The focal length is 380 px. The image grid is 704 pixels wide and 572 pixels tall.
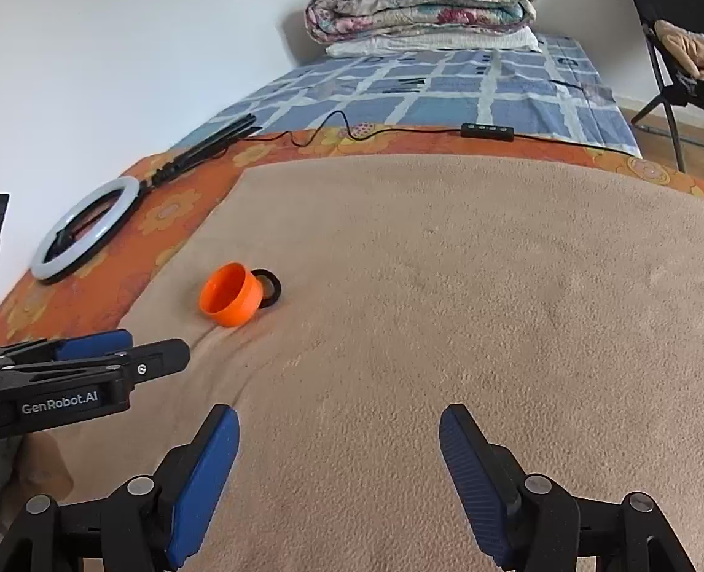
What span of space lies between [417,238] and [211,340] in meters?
0.179

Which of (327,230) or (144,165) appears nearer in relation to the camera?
(327,230)

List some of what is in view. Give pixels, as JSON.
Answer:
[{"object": "small black ring", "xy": [268, 286]}]

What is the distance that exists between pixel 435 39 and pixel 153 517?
124.3cm

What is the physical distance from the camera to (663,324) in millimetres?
193

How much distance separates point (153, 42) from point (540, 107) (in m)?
0.866

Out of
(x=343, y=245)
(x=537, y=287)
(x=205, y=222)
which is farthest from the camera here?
(x=205, y=222)

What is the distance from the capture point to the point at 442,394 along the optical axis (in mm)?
202

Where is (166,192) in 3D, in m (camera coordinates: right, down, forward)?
(-0.292, -0.152, 0.535)

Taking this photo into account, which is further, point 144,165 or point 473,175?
point 144,165

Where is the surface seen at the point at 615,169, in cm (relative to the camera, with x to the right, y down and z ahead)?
(30.6, -14.1, 34.7)

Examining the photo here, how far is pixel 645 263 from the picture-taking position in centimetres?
23.0

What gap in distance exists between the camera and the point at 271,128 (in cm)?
67.4

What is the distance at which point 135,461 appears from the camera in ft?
0.675

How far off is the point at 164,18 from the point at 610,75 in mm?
1584

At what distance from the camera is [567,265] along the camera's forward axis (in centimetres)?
24.6

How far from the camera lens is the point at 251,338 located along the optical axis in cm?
26.3

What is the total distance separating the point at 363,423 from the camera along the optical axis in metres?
0.200
